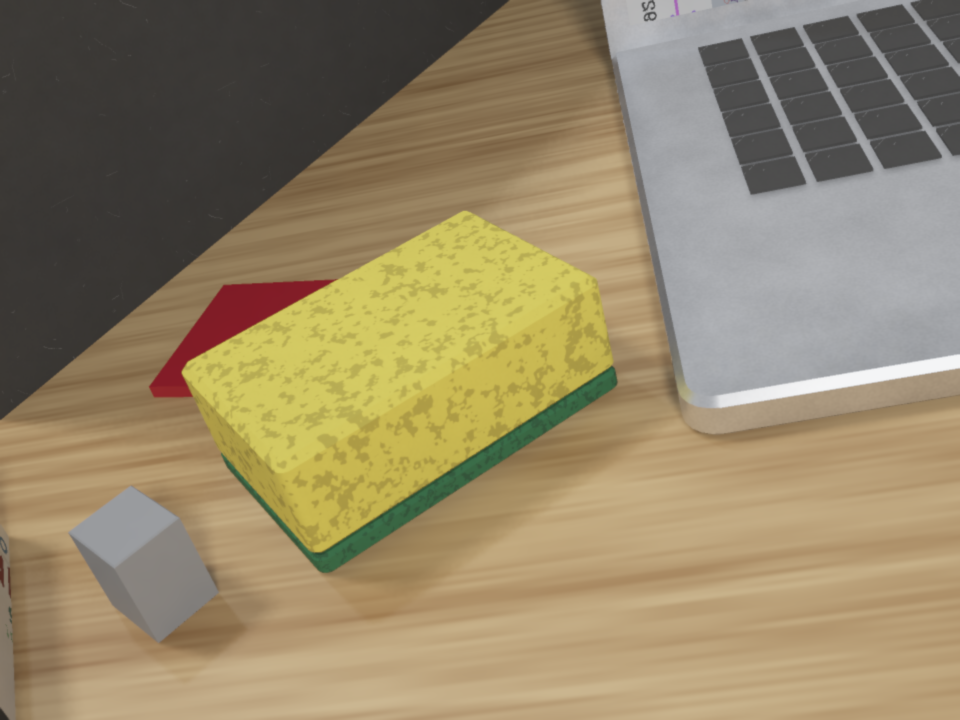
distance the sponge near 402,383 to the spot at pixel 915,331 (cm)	12.1
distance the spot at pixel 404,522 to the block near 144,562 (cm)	6.0
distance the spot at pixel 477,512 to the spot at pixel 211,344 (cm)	12.2
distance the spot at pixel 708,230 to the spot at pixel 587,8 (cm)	22.6
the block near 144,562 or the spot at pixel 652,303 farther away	spot at pixel 652,303
